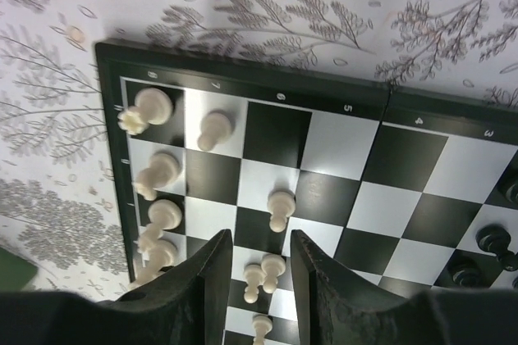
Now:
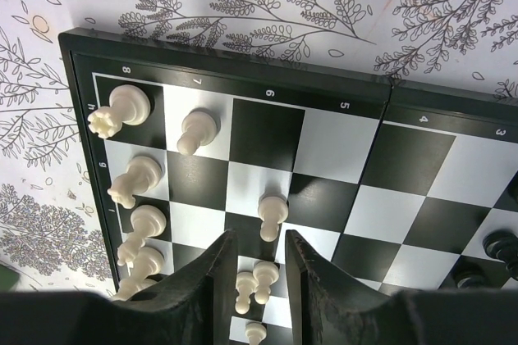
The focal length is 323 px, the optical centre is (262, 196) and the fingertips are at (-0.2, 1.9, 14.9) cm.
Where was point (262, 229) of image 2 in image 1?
[272, 221]
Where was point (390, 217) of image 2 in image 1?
[389, 212]
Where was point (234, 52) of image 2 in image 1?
[249, 60]
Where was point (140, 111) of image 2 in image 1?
[164, 112]
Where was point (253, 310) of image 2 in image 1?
[259, 303]
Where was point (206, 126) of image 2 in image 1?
[222, 126]
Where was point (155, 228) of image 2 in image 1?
[172, 220]
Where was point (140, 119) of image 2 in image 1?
[163, 119]
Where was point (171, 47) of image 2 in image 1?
[192, 55]
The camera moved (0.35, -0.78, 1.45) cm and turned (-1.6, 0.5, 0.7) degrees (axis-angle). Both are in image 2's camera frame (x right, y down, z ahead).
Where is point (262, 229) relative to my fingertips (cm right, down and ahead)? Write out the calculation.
Same point in image 1: (272, 221)
Lens distortion: small
Without the rotation = (272, 221) rotated by (1.6, -0.5, -0.7) degrees = (269, 212)
Disparity in y = 212 - 229 = -17 px
Pixels from centre = 212 - 196 = 16 px
Depth = (focal length × move down - pixels from centre × move ahead) / disparity = (323 × (-0.78) - 16 × 1.45) / (-17) = (-251.94 - 23.2) / (-17) = -275.14 / (-17) = 16.2 cm
Right of the camera = (x - centre x) × depth / focal length = (262 - 262) × 16.2 / 323 = 0.0 cm
Down from the camera = (y - centre y) × depth / focal length = (229 - 196) × 16.2 / 323 = 1.7 cm
From the fingertips = (right, down, depth) - fingertips = (0.0, 1.7, 16.2) - (-0.2, 1.9, 14.9) = (0.2, -0.2, 1.3) cm
Is that point where the fingertips would close? maybe
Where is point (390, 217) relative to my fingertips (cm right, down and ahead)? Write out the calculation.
Same point in image 1: (389, 212)
Lens distortion: small
Without the rotation = (389, 212) rotated by (1.6, -0.5, -0.7) degrees = (386, 201)
Disparity in y = 201 - 217 = -16 px
Pixels from centre = 201 - 196 = 5 px
Depth = (focal length × move down - pixels from centre × move ahead) / disparity = (323 × (-0.78) - 5 × 1.45) / (-16) = (-251.94 - 7.25) / (-16) = -259.19 / (-16) = 16.2 cm
Right of the camera = (x - centre x) × depth / focal length = (390 - 262) × 16.2 / 323 = 6.4 cm
Down from the camera = (y - centre y) × depth / focal length = (217 - 196) × 16.2 / 323 = 1.1 cm
From the fingertips = (right, down, depth) - fingertips = (6.4, 1.1, 16.2) - (-0.2, 1.9, 14.9) = (6.6, -0.8, 1.3) cm
Is that point where the fingertips would close? no
